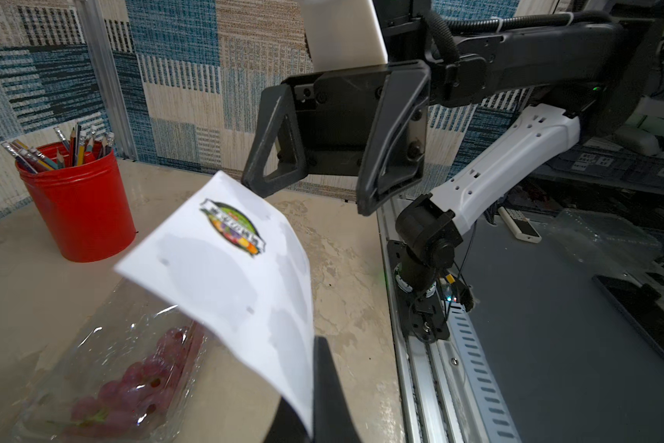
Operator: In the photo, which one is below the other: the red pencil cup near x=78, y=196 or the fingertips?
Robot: the fingertips
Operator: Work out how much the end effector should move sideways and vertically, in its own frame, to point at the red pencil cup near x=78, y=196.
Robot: 335 mm to the left and 68 mm down
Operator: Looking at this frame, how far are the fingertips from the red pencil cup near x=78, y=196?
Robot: 435 mm
